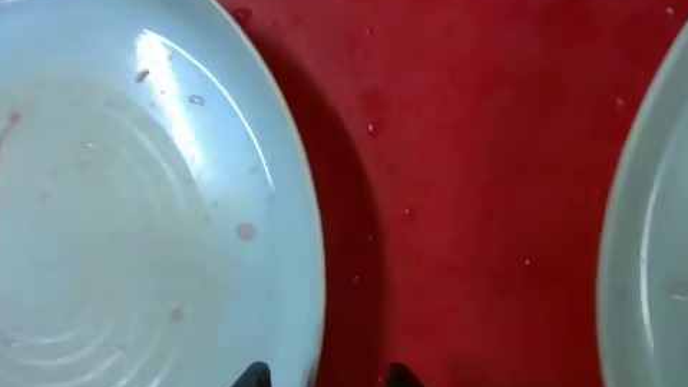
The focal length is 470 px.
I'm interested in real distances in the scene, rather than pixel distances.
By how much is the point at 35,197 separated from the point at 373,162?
0.328 ft

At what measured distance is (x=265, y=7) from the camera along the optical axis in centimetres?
12.4

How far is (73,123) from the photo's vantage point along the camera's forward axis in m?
0.132

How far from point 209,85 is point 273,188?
0.033 m

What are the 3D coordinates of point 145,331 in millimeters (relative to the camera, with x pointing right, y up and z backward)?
(-55, -38, -125)

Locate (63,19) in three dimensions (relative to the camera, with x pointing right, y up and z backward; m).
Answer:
(-0.081, 0.051, -0.133)

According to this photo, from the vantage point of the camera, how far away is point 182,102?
0.126 meters

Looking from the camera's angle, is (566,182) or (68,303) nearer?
(566,182)

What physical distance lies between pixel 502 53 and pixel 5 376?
0.543 feet

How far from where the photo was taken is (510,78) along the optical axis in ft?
0.370

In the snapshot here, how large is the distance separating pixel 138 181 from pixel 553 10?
4.51 inches

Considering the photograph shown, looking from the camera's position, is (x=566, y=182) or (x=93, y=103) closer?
(x=566, y=182)

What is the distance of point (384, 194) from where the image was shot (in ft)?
0.382

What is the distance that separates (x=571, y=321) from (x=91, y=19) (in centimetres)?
15.0

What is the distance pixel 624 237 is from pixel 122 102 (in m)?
0.131

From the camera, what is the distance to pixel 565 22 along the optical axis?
11.1 centimetres

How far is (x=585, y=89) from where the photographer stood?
0.110 metres

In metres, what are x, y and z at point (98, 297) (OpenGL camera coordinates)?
(-0.070, -0.030, -0.128)

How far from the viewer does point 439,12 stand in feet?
0.382

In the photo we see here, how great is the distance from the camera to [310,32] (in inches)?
4.79
